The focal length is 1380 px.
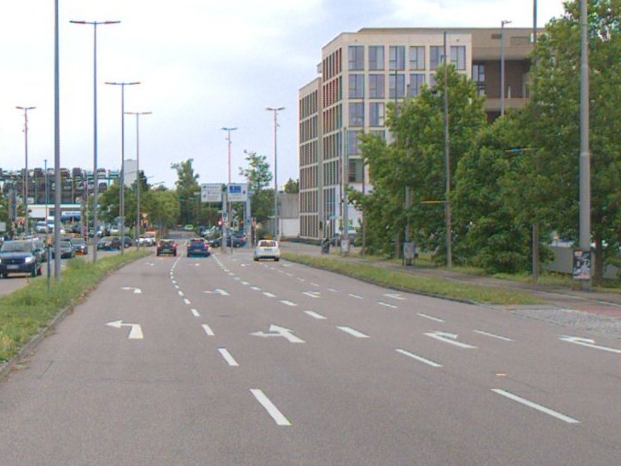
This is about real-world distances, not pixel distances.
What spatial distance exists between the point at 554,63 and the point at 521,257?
12.3m

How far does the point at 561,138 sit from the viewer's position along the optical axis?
159ft

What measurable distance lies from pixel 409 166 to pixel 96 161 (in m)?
16.8

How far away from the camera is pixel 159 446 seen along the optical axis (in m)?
10.7

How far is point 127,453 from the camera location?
33.9 ft

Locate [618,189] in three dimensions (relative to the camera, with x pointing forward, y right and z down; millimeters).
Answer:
(47461, 10239, -1361)

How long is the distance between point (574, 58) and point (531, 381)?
34.1 meters

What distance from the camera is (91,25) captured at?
230 ft

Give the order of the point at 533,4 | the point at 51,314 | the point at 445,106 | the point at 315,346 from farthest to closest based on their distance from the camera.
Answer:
the point at 445,106 > the point at 533,4 > the point at 51,314 > the point at 315,346

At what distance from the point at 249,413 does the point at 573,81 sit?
3722 cm

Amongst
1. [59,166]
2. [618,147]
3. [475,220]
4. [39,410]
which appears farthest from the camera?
[475,220]

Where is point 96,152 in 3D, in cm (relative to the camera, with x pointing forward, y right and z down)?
(7017, -1096, -394)

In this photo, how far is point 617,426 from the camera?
513 inches

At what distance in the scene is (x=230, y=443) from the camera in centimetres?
1102

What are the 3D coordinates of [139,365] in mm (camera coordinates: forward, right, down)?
(17833, -2227, 1652)

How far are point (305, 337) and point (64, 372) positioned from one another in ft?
27.2

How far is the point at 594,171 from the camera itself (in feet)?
157

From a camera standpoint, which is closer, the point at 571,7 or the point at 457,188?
the point at 571,7

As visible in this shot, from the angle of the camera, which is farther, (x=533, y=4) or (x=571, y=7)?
(x=533, y=4)

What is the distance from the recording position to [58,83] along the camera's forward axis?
42920 mm

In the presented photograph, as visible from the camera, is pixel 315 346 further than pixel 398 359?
Yes

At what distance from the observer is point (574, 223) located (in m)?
48.7

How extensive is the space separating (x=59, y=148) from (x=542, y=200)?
17478 mm
